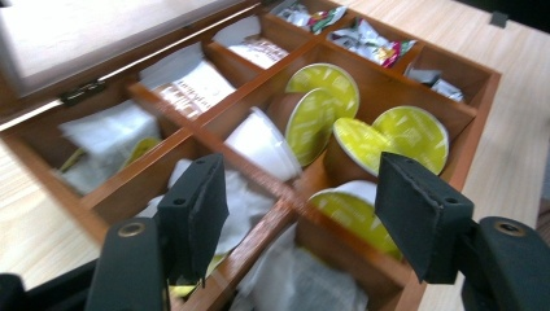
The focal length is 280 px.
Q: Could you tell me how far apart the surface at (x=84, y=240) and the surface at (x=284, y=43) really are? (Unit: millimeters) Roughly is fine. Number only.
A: 196
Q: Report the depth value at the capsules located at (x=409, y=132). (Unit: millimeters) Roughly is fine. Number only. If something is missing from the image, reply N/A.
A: 181
